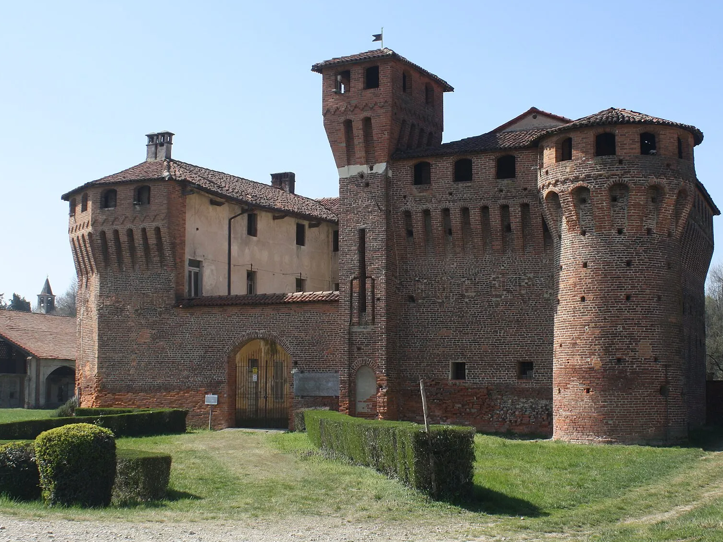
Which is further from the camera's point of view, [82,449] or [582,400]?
[582,400]

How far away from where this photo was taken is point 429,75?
3073 cm

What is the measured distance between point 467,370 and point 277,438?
5956 millimetres

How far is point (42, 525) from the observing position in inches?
505

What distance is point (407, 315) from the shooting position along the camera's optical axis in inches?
1122

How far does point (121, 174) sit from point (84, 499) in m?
19.3

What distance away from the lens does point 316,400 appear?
93.9 ft

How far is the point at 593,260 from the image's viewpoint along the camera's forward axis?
2462 cm

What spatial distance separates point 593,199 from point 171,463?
41.5 ft

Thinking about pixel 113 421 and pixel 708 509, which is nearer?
pixel 708 509

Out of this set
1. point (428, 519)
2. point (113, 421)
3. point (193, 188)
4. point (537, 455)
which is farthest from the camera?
point (193, 188)

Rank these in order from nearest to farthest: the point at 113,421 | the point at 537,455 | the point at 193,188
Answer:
the point at 537,455 < the point at 113,421 < the point at 193,188

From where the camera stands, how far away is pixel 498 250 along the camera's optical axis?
27434mm

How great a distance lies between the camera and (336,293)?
95.1 feet

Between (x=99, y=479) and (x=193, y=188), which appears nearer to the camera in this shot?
(x=99, y=479)

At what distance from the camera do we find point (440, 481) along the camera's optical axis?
15698 millimetres

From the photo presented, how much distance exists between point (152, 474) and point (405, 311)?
13.9 m

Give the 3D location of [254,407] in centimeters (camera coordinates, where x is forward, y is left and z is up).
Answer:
(3074, 350, -445)

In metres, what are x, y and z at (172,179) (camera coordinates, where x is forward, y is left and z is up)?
(30.86, 6.20, 2.99)

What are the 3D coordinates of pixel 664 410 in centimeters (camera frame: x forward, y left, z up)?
(2399, -777, -358)

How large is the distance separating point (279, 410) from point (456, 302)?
23.5ft

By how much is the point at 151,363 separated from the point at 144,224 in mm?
4584

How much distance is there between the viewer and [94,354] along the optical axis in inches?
1252
